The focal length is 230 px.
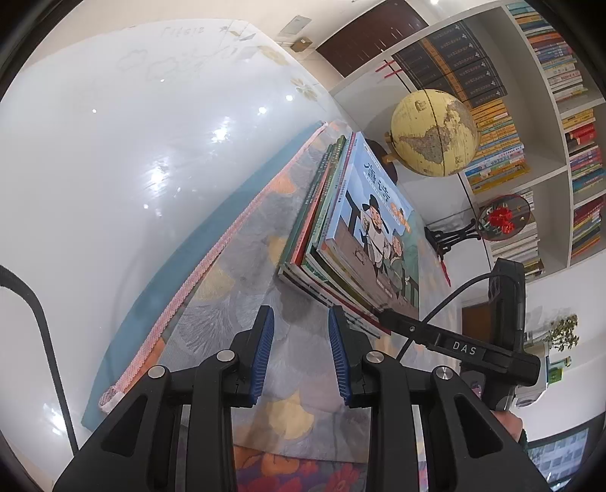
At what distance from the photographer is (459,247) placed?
66.2 centimetres

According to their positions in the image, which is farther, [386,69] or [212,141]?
[386,69]

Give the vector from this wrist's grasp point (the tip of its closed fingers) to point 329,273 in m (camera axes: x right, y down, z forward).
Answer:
(0.024, -0.018, 0.057)

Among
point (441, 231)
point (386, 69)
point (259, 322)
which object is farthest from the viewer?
point (441, 231)

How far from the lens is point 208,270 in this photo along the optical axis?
165mm

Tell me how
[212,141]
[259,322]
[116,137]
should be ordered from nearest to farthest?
[259,322] → [116,137] → [212,141]

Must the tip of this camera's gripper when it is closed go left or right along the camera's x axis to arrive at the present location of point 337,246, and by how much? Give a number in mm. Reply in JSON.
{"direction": "right", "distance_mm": 28}

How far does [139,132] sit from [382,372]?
0.794 feet

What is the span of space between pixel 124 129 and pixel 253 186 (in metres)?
0.144

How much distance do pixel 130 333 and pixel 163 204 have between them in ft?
0.327

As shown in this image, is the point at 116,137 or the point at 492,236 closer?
the point at 116,137

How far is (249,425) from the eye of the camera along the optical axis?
0.460ft

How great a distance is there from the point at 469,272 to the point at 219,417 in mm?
953

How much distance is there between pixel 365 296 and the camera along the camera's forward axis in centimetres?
20.2

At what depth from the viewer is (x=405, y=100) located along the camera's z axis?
347 millimetres

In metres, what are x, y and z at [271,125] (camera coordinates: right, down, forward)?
(-0.038, -0.172, 0.278)

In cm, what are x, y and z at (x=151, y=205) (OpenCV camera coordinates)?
(-11.3, -3.7, 15.0)

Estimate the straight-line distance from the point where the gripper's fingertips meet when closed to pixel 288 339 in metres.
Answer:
0.074

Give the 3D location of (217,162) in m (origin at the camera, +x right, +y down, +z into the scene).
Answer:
(-0.079, -0.087, 0.203)

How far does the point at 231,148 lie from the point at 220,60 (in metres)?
0.193

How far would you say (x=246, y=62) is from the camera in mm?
294

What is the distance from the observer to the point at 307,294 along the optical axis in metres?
0.218

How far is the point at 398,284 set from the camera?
23.7 cm

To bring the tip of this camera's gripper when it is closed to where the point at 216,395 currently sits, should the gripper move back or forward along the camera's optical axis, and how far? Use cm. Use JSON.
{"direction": "back", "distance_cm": 7.0}

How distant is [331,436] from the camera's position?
0.186m

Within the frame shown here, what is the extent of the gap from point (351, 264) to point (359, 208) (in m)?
0.065

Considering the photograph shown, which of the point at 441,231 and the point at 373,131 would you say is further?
the point at 441,231
